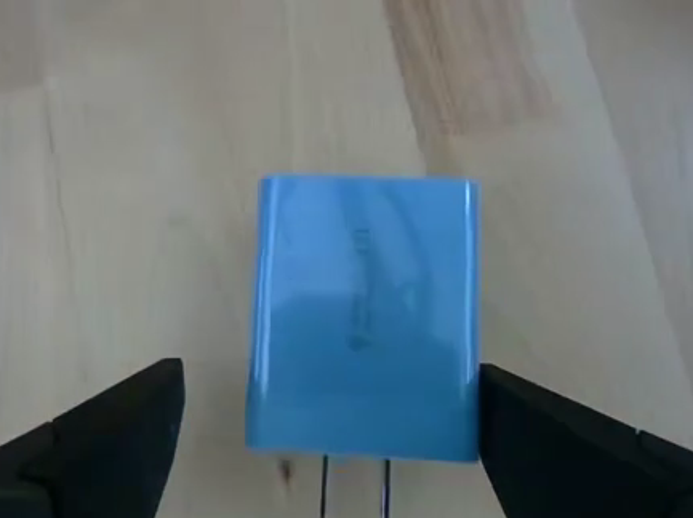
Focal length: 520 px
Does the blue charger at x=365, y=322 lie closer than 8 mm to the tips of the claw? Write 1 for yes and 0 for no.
0
